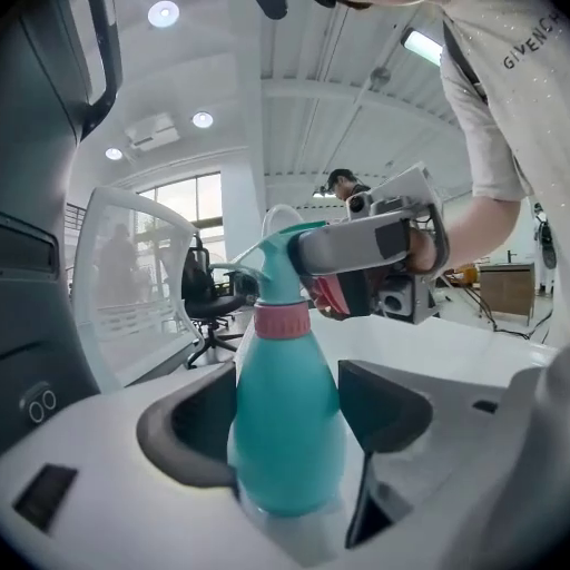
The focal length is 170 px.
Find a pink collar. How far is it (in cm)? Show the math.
Position in the image: (283, 320)
Edge pixels: (254, 324), (308, 319)
Span in the image = sqrt((308 - 254)**2 + (324 - 319)**2) = 54 px
Actual span ~ 3.4 cm
Distance = focal length * actual span / span in the image = 170 * 3.4 / 54 = 10.7 cm
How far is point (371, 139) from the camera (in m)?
2.082
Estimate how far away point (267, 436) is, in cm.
8.4
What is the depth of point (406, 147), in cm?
214.6
